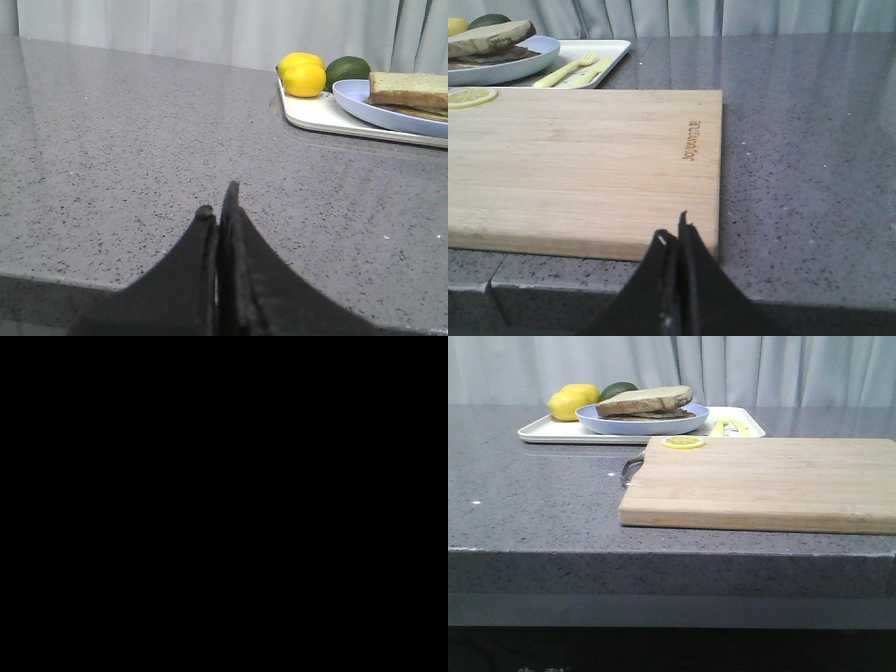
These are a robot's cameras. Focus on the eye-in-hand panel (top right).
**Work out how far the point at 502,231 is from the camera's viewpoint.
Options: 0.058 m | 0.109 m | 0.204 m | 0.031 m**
0.204 m

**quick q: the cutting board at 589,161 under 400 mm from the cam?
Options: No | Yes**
Yes

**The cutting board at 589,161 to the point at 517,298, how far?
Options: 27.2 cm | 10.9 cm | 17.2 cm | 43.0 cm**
10.9 cm

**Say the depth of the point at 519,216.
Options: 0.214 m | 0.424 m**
0.214 m

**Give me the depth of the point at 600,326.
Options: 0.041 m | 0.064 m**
0.064 m

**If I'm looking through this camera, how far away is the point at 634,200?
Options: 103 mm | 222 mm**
222 mm

